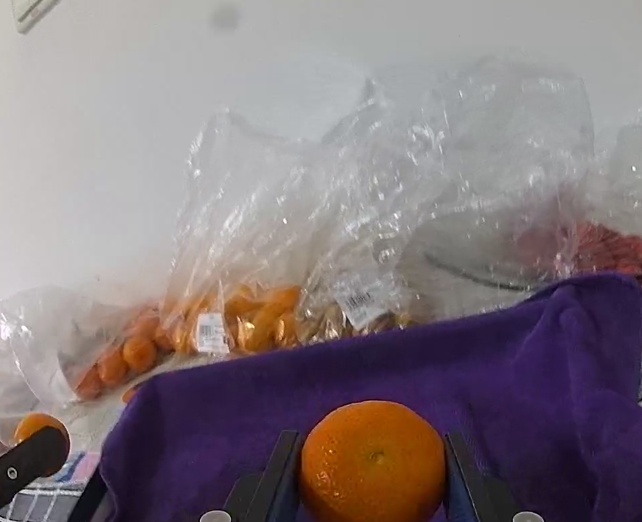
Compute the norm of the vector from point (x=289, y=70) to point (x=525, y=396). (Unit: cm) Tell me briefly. A string stretched from point (x=289, y=70) to point (x=525, y=396) would measure 34.5 centimeters.
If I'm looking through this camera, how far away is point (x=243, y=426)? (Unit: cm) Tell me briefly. Relative to the camera, point (x=243, y=426) sits at a depth of 27.5 centimeters.
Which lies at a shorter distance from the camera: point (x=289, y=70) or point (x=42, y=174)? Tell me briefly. The nearer to the camera, of point (x=289, y=70) and point (x=42, y=174), is point (x=289, y=70).
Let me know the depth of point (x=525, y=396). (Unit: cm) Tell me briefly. The distance from the camera to point (x=525, y=396) is 20.2 centimeters.
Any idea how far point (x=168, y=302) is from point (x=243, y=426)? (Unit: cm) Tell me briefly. The segment joining point (x=168, y=302) and point (x=243, y=426) has a length of 19.3 centimeters.
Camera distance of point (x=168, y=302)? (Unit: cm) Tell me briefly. The distance between the lens and point (x=168, y=302) is 41.8 centimeters.
